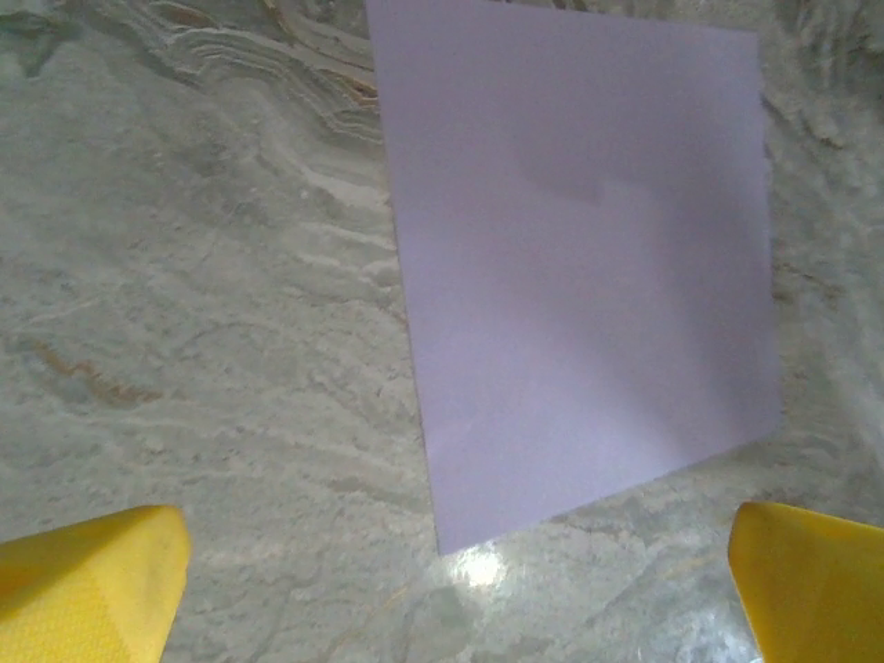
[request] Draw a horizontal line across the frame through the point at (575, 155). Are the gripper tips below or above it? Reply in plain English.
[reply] The gripper tips appear below the point at (575, 155) in the frame.
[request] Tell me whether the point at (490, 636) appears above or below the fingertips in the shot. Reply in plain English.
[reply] The point at (490, 636) appears below the fingertips in the shot.
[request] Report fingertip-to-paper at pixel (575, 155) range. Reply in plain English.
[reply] Straight-line range from the fingertips to the paper at pixel (575, 155): 16.6 centimetres.
